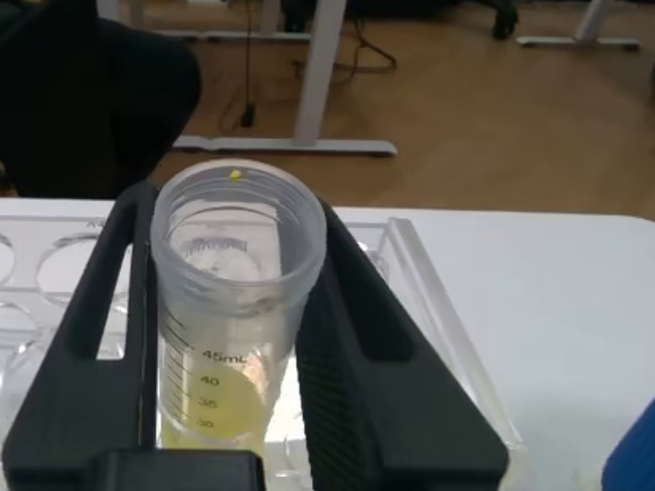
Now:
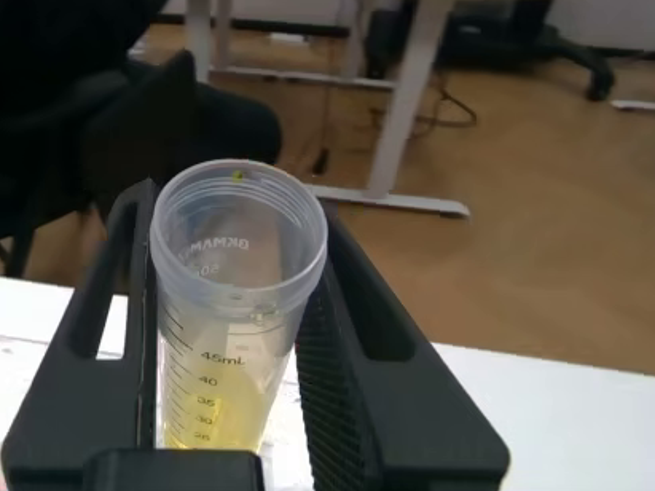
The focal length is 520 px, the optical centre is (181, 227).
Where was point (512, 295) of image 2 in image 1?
hidden
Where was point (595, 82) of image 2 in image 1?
[498, 20]
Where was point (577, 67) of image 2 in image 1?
[484, 9]
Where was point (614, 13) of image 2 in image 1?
out of view
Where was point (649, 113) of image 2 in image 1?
[549, 47]
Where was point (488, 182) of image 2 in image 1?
[411, 121]
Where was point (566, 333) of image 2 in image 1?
hidden
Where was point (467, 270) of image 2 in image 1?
[400, 205]
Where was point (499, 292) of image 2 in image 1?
hidden
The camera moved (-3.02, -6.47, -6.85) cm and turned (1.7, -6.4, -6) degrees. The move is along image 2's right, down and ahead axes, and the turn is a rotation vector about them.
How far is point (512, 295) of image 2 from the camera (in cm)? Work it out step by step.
In image 1: hidden, so can't triangulate
Depth by eye ≈ 134.5 cm
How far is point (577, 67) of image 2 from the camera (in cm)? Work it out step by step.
In image 1: (484, 9)
Lens distortion: too large to triangulate
Depth by eye ≈ 254.1 cm
